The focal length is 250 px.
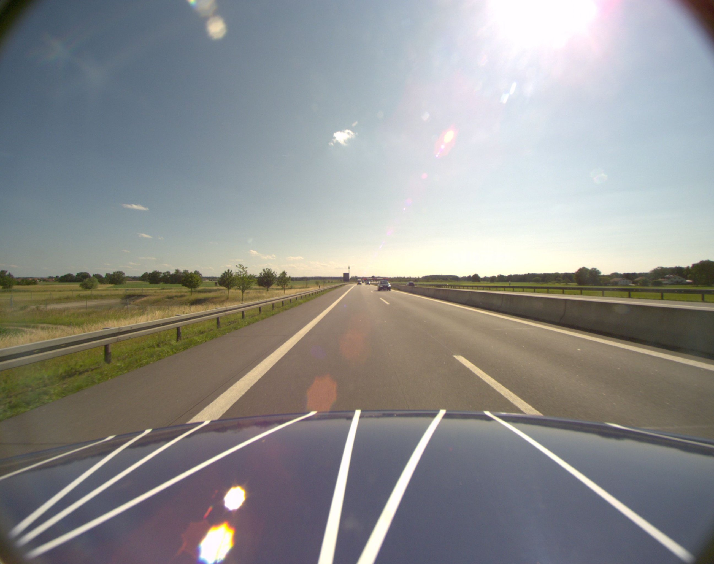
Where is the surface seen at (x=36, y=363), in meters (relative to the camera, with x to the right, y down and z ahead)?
(-4.86, 1.19, 3.78)

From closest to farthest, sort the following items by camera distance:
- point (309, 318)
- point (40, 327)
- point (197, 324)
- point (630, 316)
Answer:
point (630, 316) → point (197, 324) → point (309, 318) → point (40, 327)

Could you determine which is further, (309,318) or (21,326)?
(21,326)

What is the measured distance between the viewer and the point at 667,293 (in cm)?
1617

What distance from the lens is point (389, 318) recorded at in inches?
435

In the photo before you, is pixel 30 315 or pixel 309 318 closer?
pixel 309 318

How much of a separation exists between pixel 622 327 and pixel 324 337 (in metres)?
7.66

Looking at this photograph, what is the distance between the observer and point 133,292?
6747 cm

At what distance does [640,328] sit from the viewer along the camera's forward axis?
5761mm

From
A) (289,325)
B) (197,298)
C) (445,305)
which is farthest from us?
(197,298)

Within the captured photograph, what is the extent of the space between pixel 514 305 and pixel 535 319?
1469 millimetres

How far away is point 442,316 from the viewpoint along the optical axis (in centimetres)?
1105

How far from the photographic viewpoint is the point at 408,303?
57.4 ft

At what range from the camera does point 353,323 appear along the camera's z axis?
32.1ft

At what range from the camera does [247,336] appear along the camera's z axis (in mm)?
8205

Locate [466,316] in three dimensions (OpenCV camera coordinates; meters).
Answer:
(4.72, 1.38, 10.94)

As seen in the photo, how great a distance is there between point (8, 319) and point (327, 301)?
120 feet

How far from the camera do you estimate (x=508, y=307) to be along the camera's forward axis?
1089 centimetres

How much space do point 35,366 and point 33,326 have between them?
3420cm

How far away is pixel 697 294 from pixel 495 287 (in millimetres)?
22045

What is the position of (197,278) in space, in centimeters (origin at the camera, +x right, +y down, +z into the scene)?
(-3488, -128, 5444)

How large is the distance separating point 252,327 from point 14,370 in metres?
6.43

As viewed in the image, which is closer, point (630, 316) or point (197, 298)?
point (630, 316)
